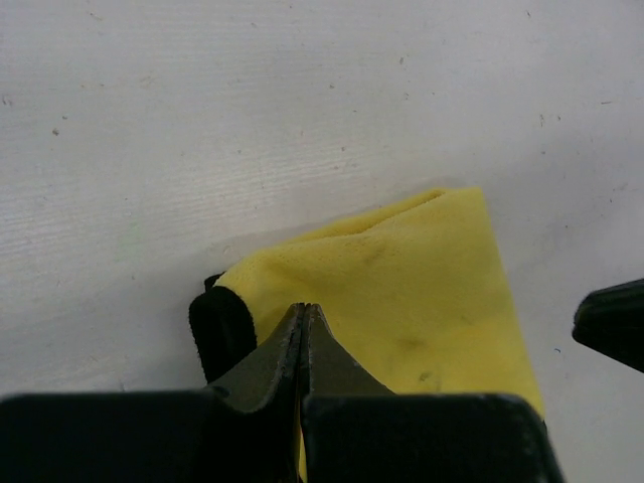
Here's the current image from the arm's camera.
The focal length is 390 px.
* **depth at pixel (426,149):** 8.2 inches
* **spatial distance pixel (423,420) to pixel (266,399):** 1.6 inches
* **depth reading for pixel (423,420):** 1.3 inches
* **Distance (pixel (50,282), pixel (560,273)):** 10.4 inches
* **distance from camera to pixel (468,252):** 6.9 inches
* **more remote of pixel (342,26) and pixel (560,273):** pixel (560,273)
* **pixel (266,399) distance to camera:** 2.6 inches
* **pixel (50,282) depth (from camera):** 5.7 inches
